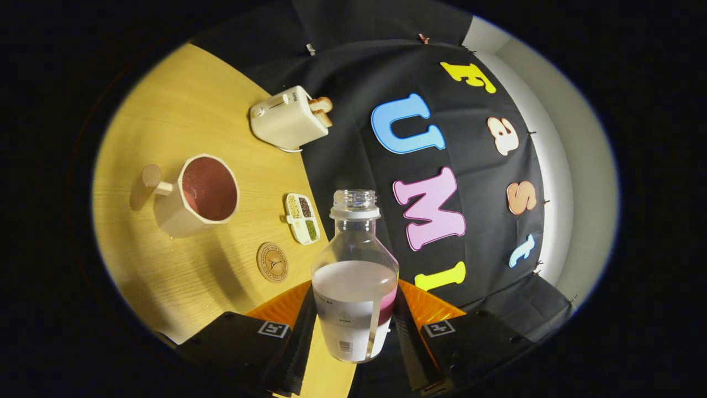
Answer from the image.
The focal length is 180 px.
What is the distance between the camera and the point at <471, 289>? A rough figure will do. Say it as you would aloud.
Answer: seventy-seven centimetres
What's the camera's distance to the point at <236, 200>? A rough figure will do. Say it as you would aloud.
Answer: fourteen centimetres
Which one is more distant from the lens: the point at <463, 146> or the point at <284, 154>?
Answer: the point at <463, 146>
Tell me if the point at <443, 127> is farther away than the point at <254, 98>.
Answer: yes
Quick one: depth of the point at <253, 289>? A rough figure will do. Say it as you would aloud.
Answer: twenty centimetres
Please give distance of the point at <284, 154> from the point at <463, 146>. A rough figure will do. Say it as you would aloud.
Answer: seventy-eight centimetres
